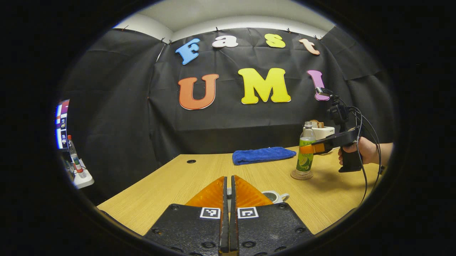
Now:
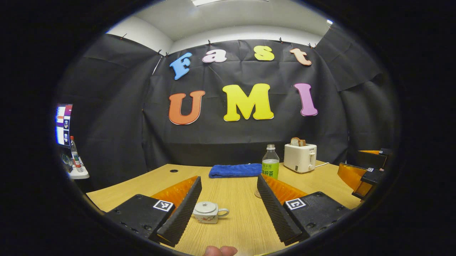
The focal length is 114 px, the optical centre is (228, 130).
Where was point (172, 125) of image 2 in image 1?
[184, 111]
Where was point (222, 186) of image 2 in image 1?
[253, 172]
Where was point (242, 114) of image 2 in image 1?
[260, 97]
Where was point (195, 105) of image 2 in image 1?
[208, 88]
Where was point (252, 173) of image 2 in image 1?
[279, 156]
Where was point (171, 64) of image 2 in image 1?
[177, 50]
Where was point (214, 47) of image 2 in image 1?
[223, 33]
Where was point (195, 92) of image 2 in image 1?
[207, 76]
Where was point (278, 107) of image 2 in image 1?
[293, 91]
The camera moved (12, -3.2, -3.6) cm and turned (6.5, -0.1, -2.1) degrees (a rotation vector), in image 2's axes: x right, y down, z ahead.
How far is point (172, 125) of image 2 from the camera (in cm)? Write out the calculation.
Same point in image 1: (184, 111)
Lens distortion: too large to triangulate
Estimated depth ≈ 76.6 cm
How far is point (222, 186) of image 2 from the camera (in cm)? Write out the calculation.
Same point in image 1: (253, 172)
Lens distortion: too large to triangulate
Estimated depth ≈ 42.3 cm
